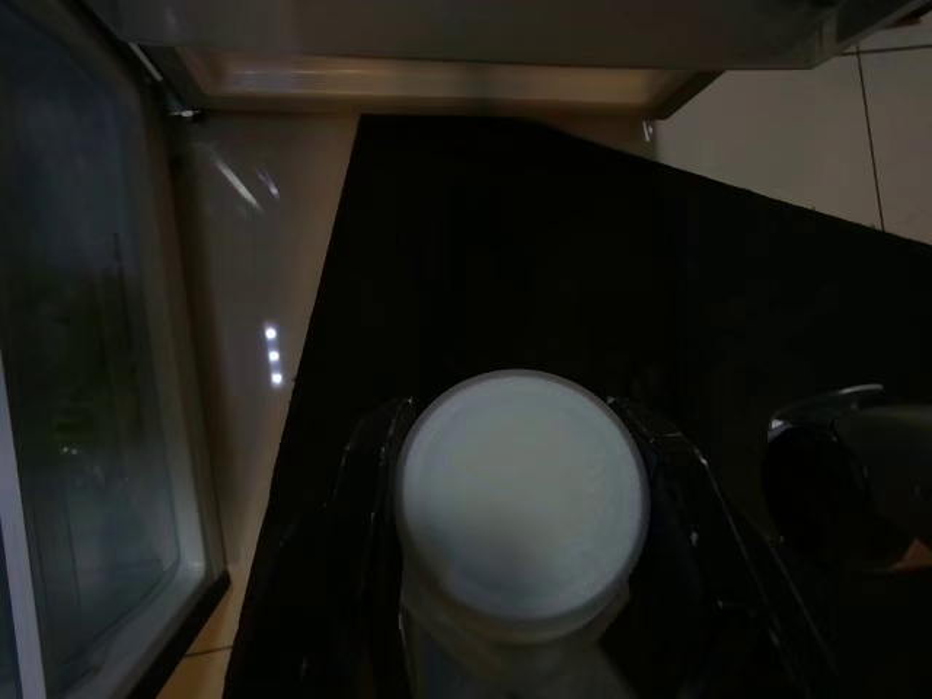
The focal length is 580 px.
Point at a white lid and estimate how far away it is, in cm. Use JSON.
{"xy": [522, 487], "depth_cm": 7.8}
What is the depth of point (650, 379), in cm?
64.8
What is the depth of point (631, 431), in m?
0.087
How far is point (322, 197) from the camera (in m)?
0.594
